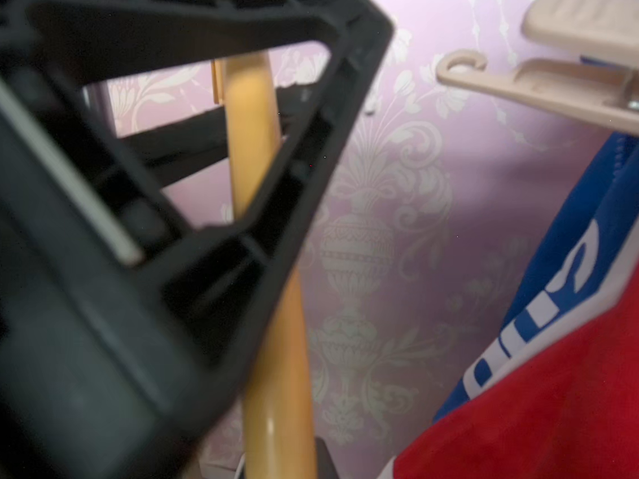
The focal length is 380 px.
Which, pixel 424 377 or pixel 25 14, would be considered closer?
pixel 25 14

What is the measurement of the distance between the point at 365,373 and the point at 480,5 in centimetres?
37.5

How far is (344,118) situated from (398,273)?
14.29 inches

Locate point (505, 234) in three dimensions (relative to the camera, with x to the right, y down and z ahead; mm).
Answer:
(175, -4, 383)

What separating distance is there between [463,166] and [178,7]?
33.6 cm

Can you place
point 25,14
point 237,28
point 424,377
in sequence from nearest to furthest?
point 25,14, point 237,28, point 424,377

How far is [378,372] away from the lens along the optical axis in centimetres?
48.1

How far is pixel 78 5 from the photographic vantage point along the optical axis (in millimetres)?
52

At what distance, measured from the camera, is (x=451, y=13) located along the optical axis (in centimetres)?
31.1

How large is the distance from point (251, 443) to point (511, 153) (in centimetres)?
35.1

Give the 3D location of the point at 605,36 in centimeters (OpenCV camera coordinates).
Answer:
(6.6, -4.4, 9.6)

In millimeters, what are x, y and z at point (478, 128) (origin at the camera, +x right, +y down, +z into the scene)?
(134, -89, 344)

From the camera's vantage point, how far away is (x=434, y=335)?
1.461ft

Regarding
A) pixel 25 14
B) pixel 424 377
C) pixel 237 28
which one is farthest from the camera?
pixel 424 377

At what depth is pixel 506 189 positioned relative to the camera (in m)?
0.363

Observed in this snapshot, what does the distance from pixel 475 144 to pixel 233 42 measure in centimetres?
32.1

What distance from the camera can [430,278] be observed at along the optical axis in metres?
0.414

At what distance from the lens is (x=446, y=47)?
12.65 inches

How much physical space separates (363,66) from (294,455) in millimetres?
67

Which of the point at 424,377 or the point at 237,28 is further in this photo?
the point at 424,377

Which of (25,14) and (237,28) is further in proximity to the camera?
(237,28)

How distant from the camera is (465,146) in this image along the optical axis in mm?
352

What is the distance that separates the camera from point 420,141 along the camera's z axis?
1.166ft
